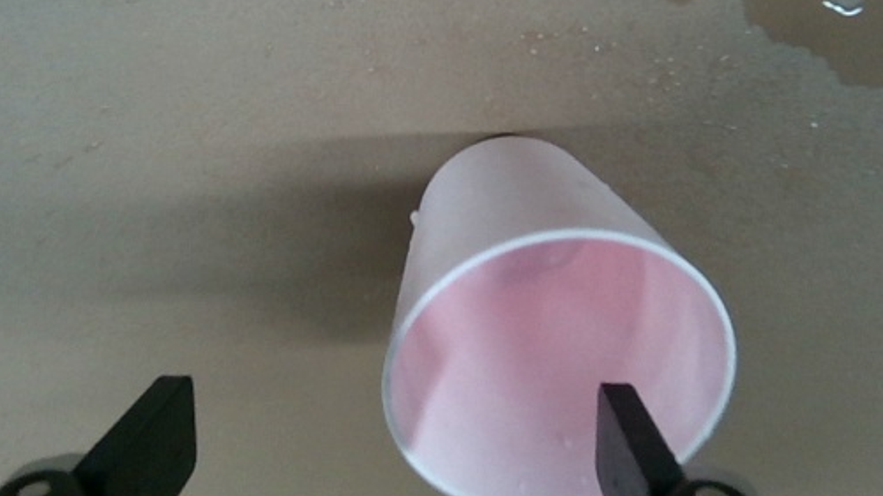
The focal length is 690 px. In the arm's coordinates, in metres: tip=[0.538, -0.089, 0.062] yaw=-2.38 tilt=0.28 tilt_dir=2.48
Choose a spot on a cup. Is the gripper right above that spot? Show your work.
Cup: pixel (491, 373)
Where the gripper would land: (397, 419)
Error right in the image ≈ 0.026 m
Error up in the image ≈ -0.011 m (measured parallel to the ground, though from here the point appears above the landing spot)
Image right, in the arm's axes = (cos(yaw), sin(yaw)) = (cos(-2.38), sin(-2.38)) = (-0.724, -0.690)
Image up, in the arm's axes = (-sin(yaw), cos(yaw)) = (0.690, -0.724)
Move = error right * image right + error up * image up = 0.026 * (-0.724, -0.690) + (-0.011) * (0.690, -0.724) = (-0.026, -0.010) m
Goal = tip + move = (0.538, -0.089) + (-0.026, -0.010) = (0.512, -0.099) m
Distance to move = sqrt((-0.026)^2 + (-0.010)^2) = 0.028 m
Lined up (within 0.02 m)? 0.028 >= 0.02, so no
